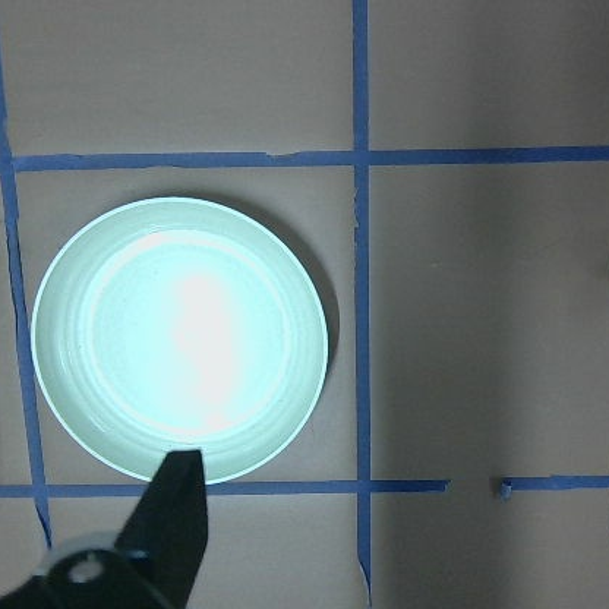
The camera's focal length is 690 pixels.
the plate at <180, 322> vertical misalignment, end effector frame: 4.0 cm down
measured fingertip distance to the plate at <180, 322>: 34.1 cm
